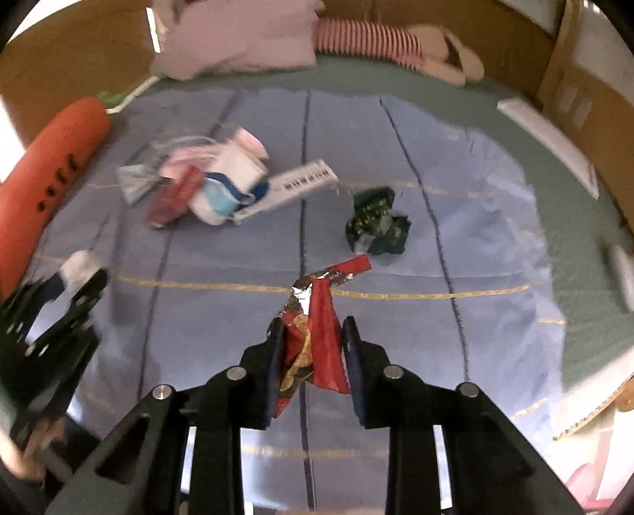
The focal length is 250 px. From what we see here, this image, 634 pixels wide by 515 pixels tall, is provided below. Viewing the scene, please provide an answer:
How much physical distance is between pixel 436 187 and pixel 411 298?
18.1cm

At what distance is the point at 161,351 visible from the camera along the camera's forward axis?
0.671ft

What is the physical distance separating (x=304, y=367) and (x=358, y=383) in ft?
0.109

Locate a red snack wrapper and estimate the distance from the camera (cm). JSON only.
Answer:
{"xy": [316, 335], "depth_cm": 10.8}

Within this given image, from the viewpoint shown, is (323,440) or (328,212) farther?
(328,212)

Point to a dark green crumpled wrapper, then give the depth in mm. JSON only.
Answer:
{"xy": [378, 224], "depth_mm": 238}

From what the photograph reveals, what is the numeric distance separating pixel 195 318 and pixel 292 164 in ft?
0.789

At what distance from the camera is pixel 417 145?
38.4 cm

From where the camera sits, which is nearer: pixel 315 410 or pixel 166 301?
pixel 315 410

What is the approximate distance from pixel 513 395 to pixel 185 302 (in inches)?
14.64

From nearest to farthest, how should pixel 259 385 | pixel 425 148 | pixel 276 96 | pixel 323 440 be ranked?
pixel 259 385
pixel 323 440
pixel 425 148
pixel 276 96

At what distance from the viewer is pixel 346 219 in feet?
0.960

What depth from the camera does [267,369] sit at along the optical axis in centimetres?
7.8

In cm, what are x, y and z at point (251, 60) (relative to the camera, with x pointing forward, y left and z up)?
(54.4, 18.8, 56.4)

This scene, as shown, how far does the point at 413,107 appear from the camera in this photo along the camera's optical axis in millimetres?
447

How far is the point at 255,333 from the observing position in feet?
0.729

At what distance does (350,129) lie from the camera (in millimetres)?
398

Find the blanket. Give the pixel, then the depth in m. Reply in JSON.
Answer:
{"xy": [464, 241], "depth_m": 0.285}

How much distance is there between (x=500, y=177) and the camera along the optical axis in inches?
13.92

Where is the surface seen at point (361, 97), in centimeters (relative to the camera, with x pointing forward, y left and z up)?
(47.9, -9.8, 35.8)
